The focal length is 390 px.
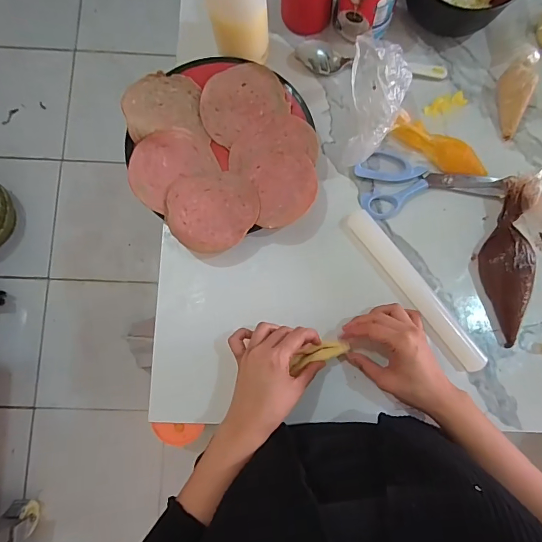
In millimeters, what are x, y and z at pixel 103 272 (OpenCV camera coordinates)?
(-558, 10, 1381)

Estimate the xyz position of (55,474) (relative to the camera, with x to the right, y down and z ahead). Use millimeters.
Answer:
(-666, 638, 1252)

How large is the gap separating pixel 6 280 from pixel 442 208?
136.5 cm

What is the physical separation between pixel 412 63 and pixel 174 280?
0.402 m

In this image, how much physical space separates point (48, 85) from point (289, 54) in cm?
127.5

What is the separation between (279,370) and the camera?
37.8 cm

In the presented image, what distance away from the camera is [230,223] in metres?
0.453

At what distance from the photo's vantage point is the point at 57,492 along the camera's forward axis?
1240 millimetres

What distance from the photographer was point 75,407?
129.5 cm

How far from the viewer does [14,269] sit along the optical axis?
1.346 m

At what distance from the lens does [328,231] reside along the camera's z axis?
0.483 metres

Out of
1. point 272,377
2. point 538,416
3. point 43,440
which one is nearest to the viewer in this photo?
point 272,377

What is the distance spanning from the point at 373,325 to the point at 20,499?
1.337 metres

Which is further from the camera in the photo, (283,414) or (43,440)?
(43,440)

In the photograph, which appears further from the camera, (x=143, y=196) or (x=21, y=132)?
(x=21, y=132)

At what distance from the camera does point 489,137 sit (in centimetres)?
48.6

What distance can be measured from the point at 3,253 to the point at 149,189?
114.3cm

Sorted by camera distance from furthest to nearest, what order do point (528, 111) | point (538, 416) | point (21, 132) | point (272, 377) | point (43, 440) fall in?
1. point (21, 132)
2. point (43, 440)
3. point (528, 111)
4. point (538, 416)
5. point (272, 377)

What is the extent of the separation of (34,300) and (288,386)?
1.230m

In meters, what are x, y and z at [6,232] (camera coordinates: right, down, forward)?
(-0.829, -0.115, 1.319)

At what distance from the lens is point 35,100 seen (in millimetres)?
1453

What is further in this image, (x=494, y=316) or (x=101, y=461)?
(x=101, y=461)

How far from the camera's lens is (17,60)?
1.476 metres
